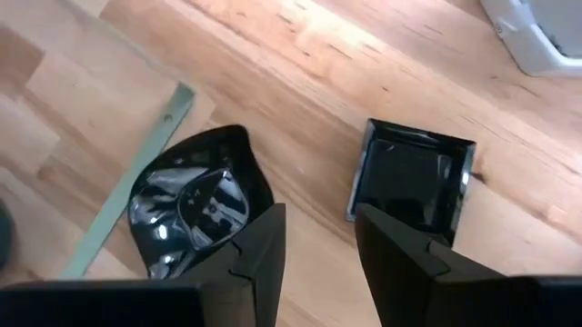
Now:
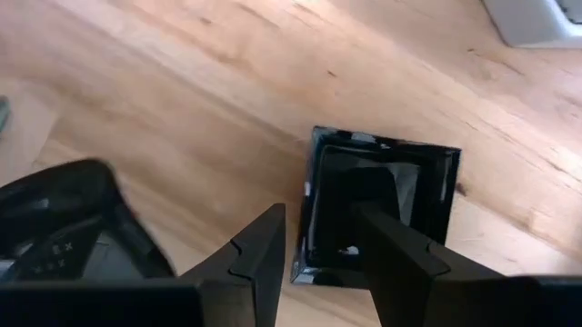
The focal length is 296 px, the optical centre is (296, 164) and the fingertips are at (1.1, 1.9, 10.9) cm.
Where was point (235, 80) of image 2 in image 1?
[322, 91]
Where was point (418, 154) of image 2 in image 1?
[443, 143]
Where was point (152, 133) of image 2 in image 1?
[267, 119]
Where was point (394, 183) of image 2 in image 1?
[425, 166]
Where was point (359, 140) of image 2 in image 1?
[399, 129]
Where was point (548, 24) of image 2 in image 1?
[545, 57]
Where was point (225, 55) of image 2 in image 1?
[317, 75]
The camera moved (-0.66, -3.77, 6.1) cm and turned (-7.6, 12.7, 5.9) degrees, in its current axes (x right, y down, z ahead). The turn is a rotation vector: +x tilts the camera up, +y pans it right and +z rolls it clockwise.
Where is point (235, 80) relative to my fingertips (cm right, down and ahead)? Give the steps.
Match in image 1: (322, 91)
Lens distortion: small
Without the rotation = (322, 91) rotated by (7.6, -12.7, -5.9) degrees = (246, 48)
Shift in y = 48 − 80 = -32 px
Pixels from centre = 48 − 164 = -116 px
Depth = (focal length × move down − pixels from centre × move ahead) ÷ shift = (296 × (-3.77) − (-116) × 6.1) ÷ (-32) = (-1115.92 − (-707.6)) ÷ (-32) = -408.32 ÷ (-32) = 12.8 cm
Right of the camera = (x − centre x) × depth ÷ focal length = (235 − 296) × 12.8 ÷ 296 = -2.6 cm
Down from the camera = (y − centre y) × depth ÷ focal length = (80 − 164) × 12.8 ÷ 296 = -3.6 cm
From the fingertips = (right, down, depth) − fingertips = (-2.6, -3.6, 12.8) − (1.1, 1.9, 10.9) = (-3.7, -5.5, 1.9) cm
Between the fingers? no
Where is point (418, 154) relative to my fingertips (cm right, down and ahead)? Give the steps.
Match in image 1: (443, 143)
Lens distortion: small
Without the rotation = (443, 143) rotated by (7.6, -12.7, -5.9) degrees = (366, 95)
Shift in y = 95 − 154 = -59 px
Pixels from centre = 95 − 164 = -69 px
Depth = (focal length × move down − pixels from centre × move ahead) ÷ shift = (296 × (-3.77) − (-69) × 6.1) ÷ (-59) = (-1115.92 − (-420.9)) ÷ (-59) = -695.02 ÷ (-59) = 11.8 cm
Right of the camera = (x − centre x) × depth ÷ focal length = (418 − 296) × 11.8 ÷ 296 = 4.9 cm
Down from the camera = (y − centre y) × depth ÷ focal length = (154 − 164) × 11.8 ÷ 296 = -0.4 cm
From the fingertips = (right, down, depth) − fingertips = (4.9, -0.4, 11.8) − (1.1, 1.9, 10.9) = (3.8, -2.3, 0.9) cm
Between the fingers? no
